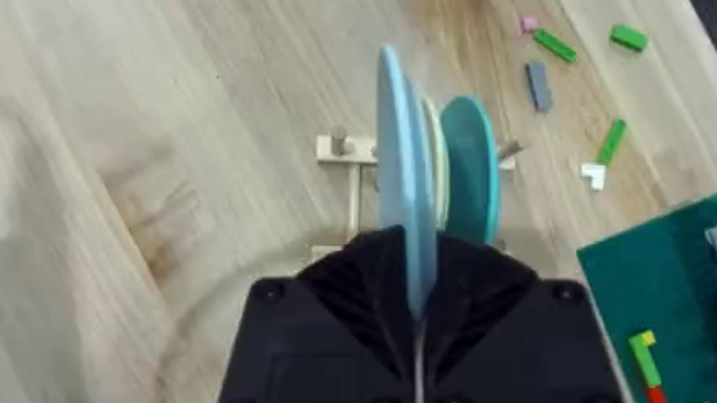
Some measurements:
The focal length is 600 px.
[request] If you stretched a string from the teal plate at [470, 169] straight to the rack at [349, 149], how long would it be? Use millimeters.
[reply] 109 mm
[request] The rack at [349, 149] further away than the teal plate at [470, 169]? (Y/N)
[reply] Y
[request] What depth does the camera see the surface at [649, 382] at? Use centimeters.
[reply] 36.5 cm
